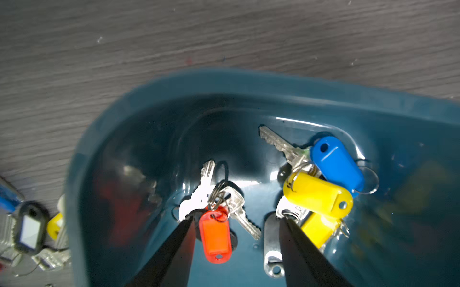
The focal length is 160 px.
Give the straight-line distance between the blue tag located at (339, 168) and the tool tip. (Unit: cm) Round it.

8

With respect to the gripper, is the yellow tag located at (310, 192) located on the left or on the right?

right

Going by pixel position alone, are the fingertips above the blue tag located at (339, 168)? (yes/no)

No.

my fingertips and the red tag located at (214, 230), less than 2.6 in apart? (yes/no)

Yes.

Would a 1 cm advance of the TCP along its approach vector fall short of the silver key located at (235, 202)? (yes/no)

Yes.

